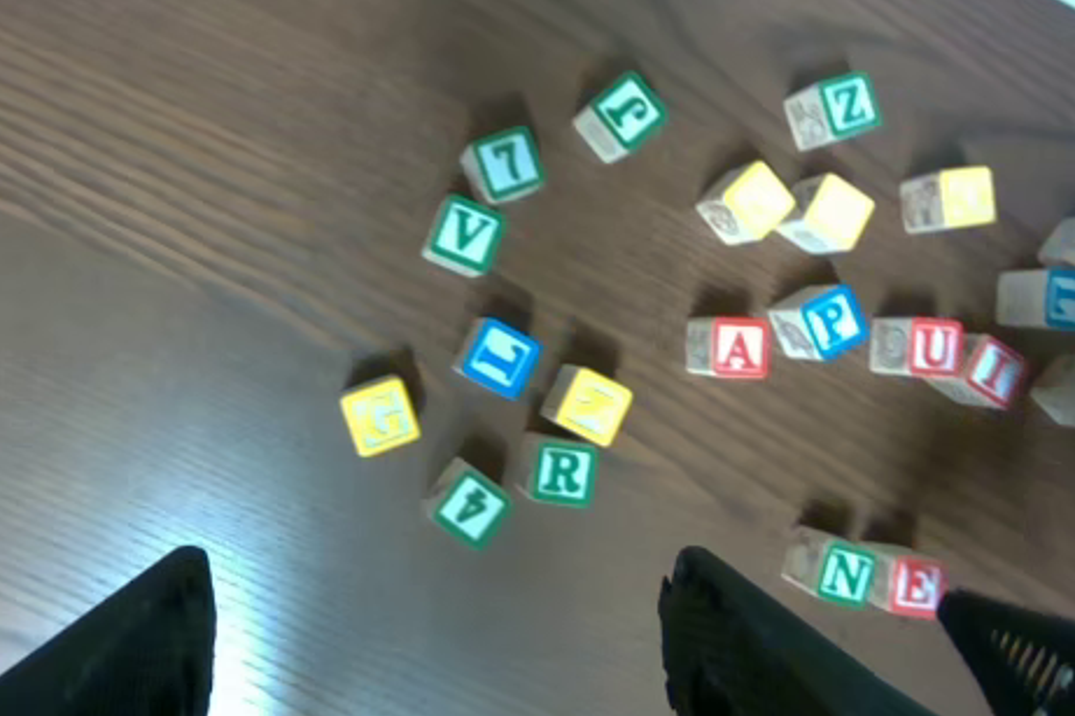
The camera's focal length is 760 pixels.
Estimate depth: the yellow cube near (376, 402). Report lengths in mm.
357 mm
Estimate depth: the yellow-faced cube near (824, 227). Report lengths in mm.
386 mm
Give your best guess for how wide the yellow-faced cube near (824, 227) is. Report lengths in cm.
3.6 cm
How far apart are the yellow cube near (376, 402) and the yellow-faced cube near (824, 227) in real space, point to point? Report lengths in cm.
24.5 cm
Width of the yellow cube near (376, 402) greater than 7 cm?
nope
